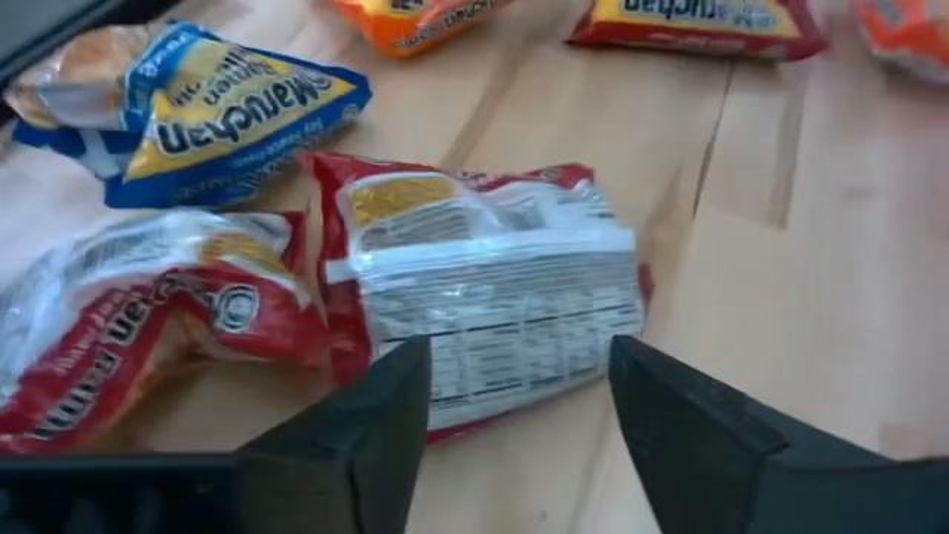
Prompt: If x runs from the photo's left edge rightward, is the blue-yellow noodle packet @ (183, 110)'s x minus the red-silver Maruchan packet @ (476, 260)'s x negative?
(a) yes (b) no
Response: a

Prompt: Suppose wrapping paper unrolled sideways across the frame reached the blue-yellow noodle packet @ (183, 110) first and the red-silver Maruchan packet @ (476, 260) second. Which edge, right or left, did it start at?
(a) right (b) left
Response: b

